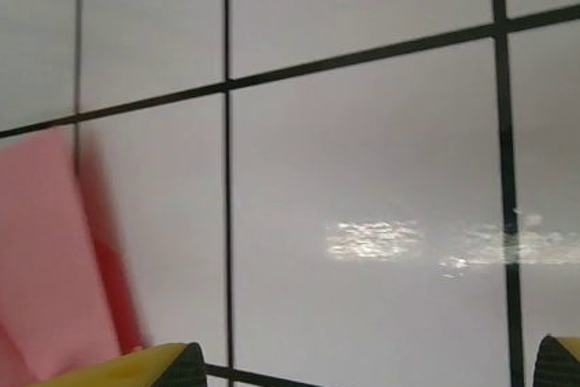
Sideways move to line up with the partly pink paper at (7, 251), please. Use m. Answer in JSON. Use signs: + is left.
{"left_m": 0.166}
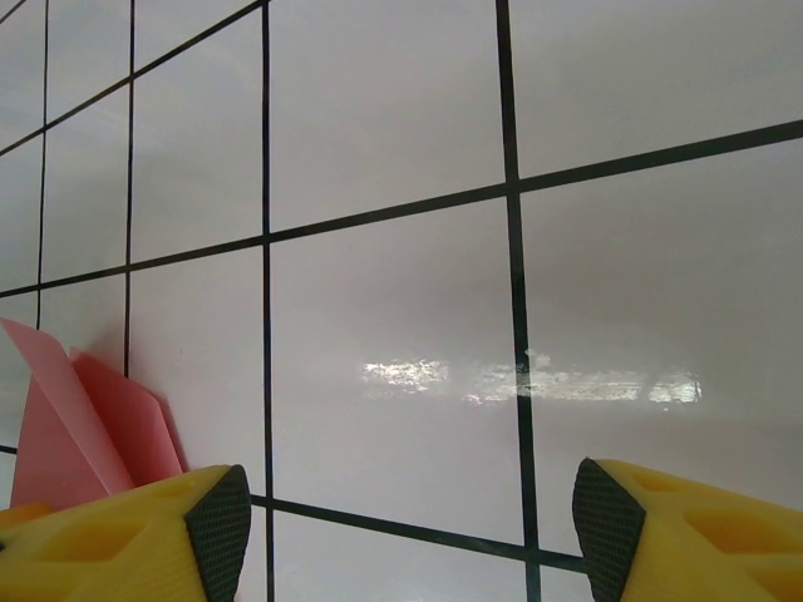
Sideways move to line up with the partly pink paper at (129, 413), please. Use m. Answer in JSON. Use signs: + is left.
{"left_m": 0.133}
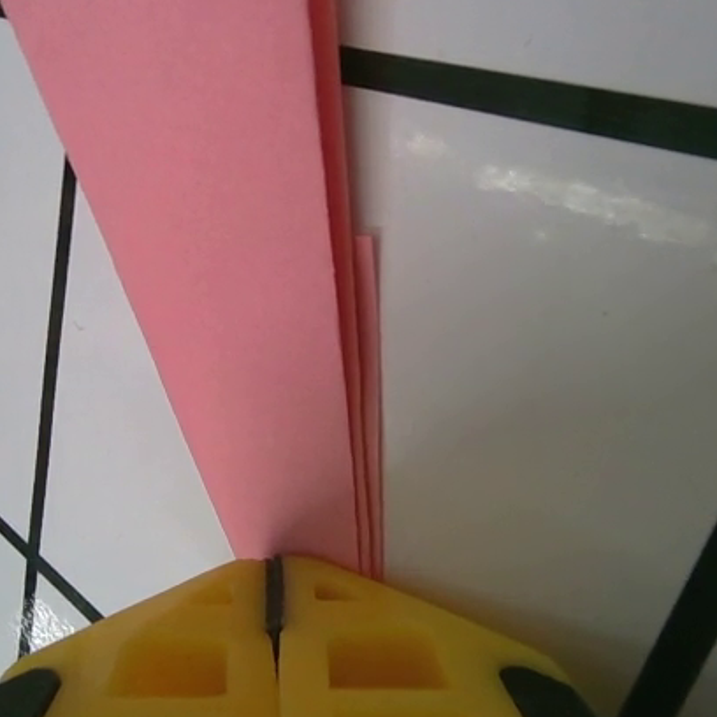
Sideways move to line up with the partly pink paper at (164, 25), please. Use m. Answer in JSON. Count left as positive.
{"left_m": 0.014}
